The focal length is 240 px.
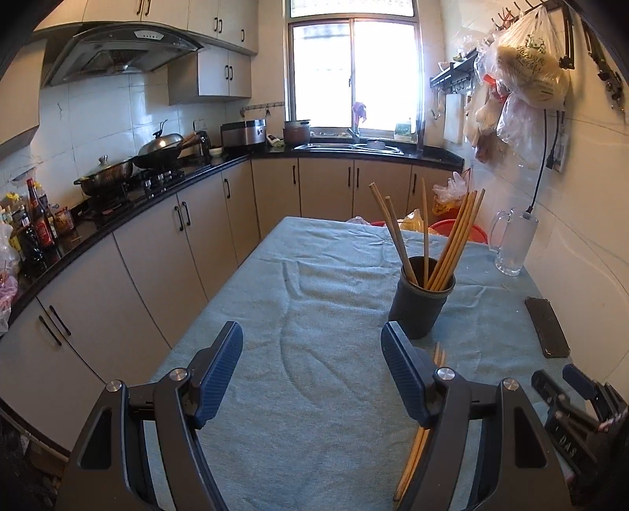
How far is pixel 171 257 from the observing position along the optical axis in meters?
1.011

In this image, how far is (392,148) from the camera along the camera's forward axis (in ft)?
5.347

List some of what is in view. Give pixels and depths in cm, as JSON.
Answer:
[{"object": "dark round holder", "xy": [421, 300], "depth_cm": 29.2}]

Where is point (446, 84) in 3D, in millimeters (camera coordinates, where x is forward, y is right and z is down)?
(1166, 944, -1253)

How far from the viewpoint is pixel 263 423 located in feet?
0.765

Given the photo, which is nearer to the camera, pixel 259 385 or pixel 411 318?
pixel 259 385

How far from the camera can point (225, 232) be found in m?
1.461

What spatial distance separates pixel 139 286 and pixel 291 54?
216.8cm

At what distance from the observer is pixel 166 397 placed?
6.0cm

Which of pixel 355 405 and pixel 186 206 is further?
pixel 186 206

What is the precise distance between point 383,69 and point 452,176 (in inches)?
44.54

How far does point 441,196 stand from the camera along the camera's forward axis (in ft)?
3.951

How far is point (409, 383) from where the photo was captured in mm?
78

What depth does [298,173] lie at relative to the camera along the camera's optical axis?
1.569m

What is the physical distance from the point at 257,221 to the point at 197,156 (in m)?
0.733

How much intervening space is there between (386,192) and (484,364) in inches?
54.03

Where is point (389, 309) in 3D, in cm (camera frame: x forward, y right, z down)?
(39.1, 13.0, 8.1)

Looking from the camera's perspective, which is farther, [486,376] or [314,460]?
[486,376]
